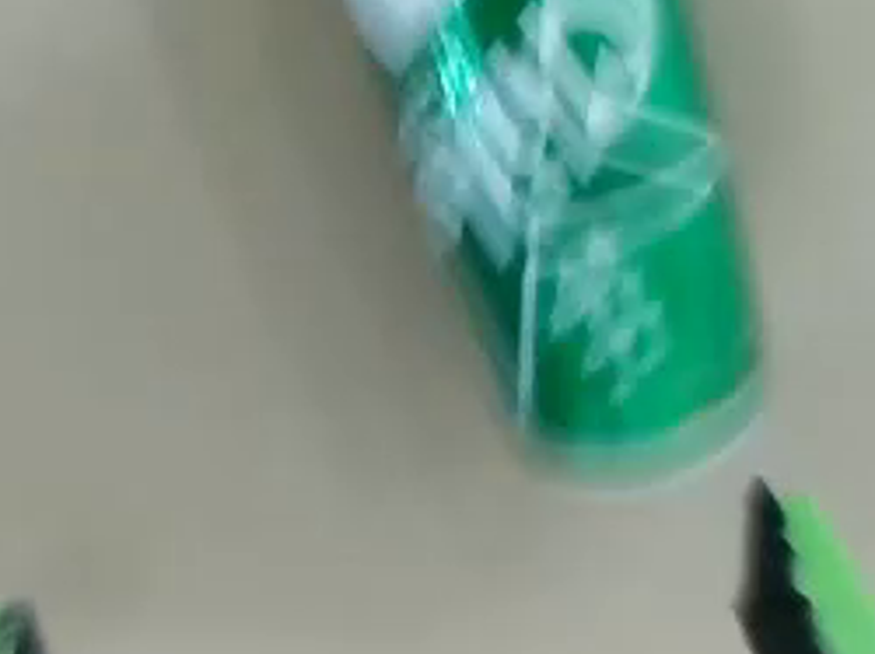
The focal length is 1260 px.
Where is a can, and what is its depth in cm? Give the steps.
Pixel: (544, 82)
Edges: (395, 111), (690, 36)
Size in pixels = √((690 - 395)² + (111 - 36)²) = 304 px
Actual size ≈ 5.0 cm
Depth = focal length × actual size / size in pixels = 1260 × 5.0 / 304 = 20.7 cm
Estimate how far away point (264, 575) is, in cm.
28.4
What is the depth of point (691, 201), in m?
0.21
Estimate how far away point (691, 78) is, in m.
0.20
